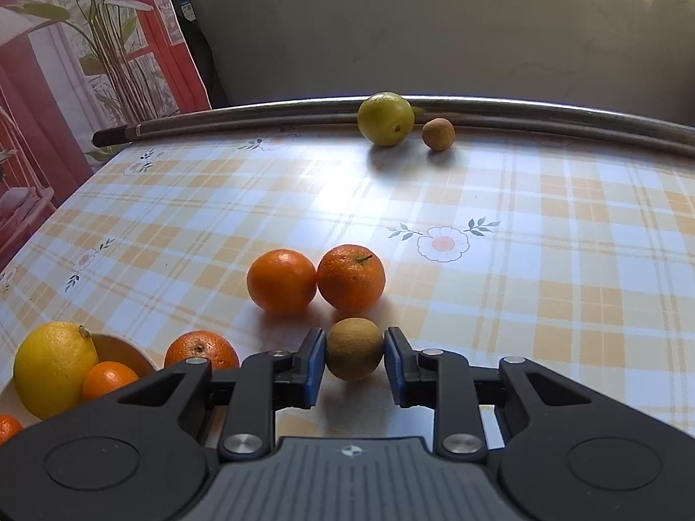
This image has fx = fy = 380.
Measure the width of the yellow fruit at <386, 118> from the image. The estimated width of the yellow fruit at <386, 118> is 4.5 cm.
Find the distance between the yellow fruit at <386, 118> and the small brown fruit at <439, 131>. In the real scene, the yellow fruit at <386, 118> and the small brown fruit at <439, 131> are separated by 4.5 cm, point to point.
